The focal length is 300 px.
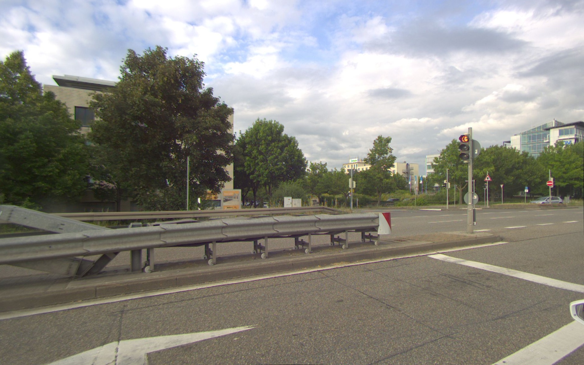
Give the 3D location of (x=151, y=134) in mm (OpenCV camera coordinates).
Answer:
(-7486, -2528, 15717)

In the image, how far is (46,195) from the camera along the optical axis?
67.5ft

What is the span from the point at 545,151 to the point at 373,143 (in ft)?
134

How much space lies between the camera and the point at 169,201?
51.2 feet

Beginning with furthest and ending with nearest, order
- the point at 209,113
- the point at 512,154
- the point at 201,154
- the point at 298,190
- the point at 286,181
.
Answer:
the point at 512,154
the point at 286,181
the point at 298,190
the point at 201,154
the point at 209,113

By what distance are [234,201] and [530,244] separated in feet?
108

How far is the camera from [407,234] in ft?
29.2

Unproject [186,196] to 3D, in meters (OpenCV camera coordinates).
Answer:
(-6.04, 0.65, 16.76)

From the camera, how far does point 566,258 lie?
21.1ft

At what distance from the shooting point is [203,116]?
1574 centimetres

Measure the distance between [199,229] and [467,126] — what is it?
8859 mm

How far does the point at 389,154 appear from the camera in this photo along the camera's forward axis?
59113mm

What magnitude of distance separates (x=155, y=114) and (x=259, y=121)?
30.7 m

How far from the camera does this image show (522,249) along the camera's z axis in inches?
291

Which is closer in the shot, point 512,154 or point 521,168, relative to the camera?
point 521,168

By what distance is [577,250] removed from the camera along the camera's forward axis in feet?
23.9

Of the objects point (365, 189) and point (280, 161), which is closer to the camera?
point (280, 161)

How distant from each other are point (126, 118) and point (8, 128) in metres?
10.5

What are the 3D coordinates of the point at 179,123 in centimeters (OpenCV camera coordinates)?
(-579, -297, 1505)

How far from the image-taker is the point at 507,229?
1110 cm

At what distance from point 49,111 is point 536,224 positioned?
2825 centimetres

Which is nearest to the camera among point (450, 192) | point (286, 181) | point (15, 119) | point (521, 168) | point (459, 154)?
point (459, 154)

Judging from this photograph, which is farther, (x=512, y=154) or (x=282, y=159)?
(x=512, y=154)
